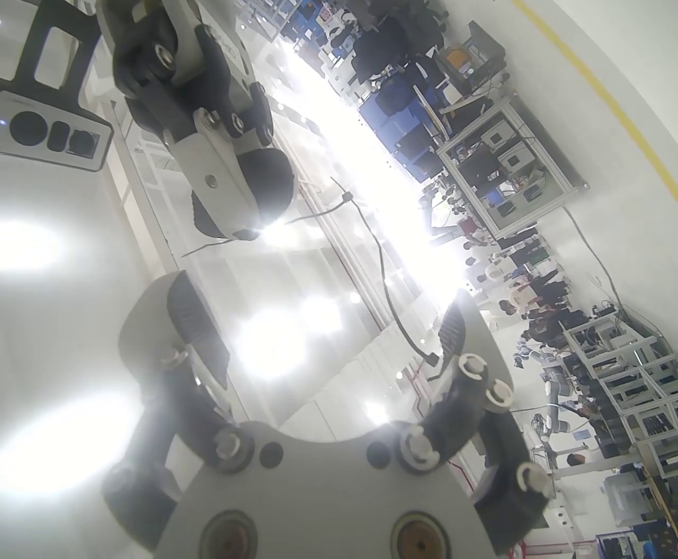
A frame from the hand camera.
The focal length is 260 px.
straight-line distance the spot at pixel x=112, y=354 to the spot at pixel x=410, y=359 (meters) = 4.61
deeper object, the spot at pixel x=360, y=185 vs the spot at pixel x=112, y=354 = spot at pixel x=360, y=185
range to the spot at pixel x=410, y=359 (meters) = 4.97
